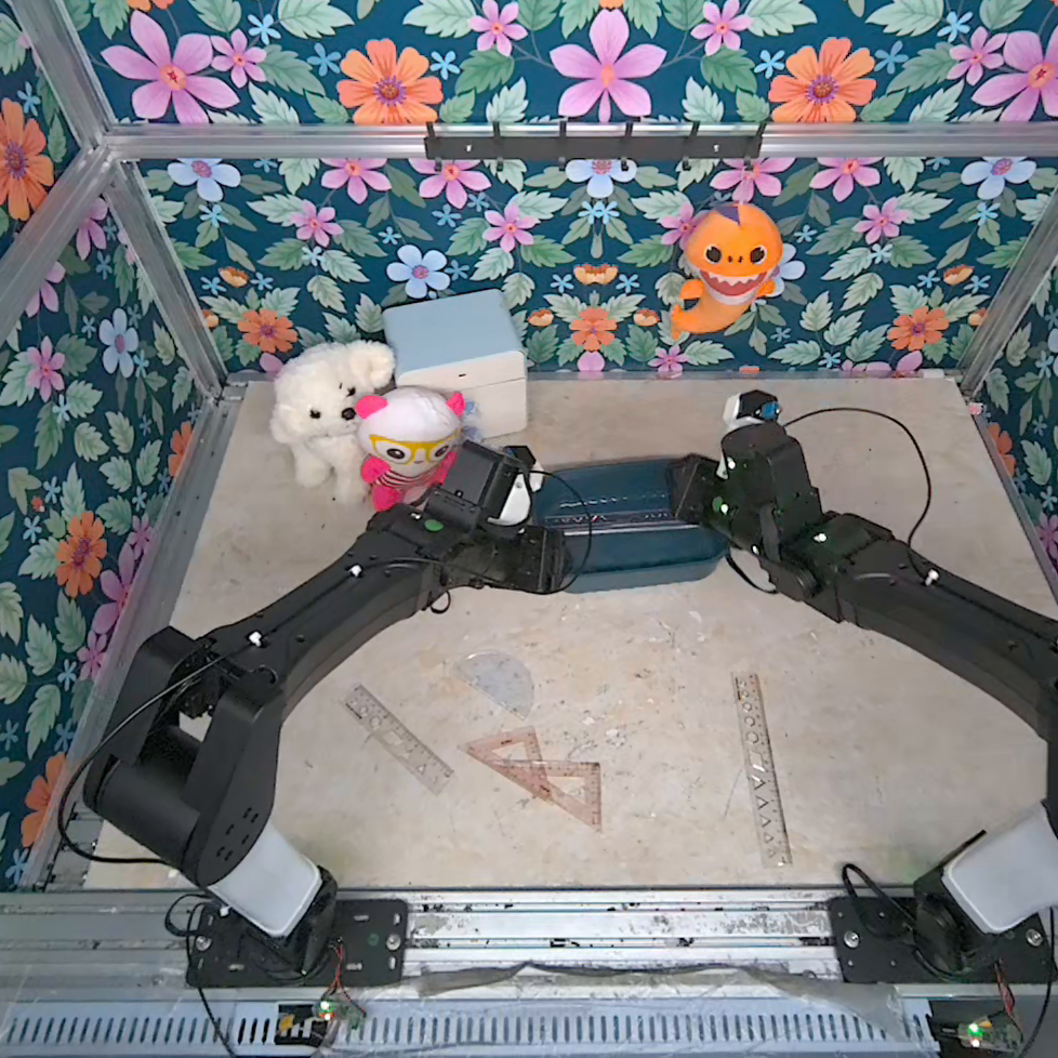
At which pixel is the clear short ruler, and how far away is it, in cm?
(430, 768), 86.0 cm
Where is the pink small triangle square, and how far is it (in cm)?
(577, 788), 84.7 cm
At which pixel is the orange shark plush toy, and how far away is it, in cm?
(735, 249), 98.3 cm
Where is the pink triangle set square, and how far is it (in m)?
(531, 770), 0.857 m
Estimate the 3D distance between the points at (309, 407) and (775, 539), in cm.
57.1
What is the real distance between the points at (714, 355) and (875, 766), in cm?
62.9
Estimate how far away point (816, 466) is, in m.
1.119
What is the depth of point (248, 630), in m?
0.500
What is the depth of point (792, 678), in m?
0.922
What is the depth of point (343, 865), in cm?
81.2
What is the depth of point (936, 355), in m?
1.252
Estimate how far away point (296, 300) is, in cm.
115.7
